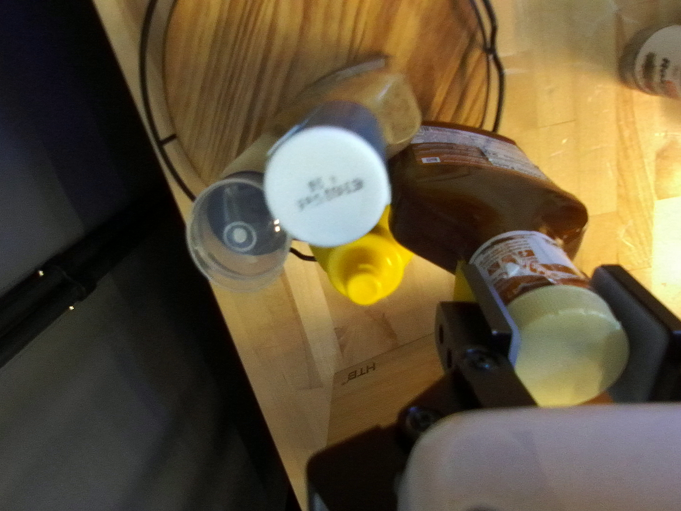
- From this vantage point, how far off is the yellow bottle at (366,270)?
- 241 mm.
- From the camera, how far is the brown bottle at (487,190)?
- 190 mm.
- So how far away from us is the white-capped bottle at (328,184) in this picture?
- 163 mm.
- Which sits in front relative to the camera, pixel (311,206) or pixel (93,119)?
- Pixel (311,206).
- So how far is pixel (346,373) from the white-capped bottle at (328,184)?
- 352 mm.
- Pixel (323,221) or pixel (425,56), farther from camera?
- Pixel (425,56).
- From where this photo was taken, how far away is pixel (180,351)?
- 664 mm.
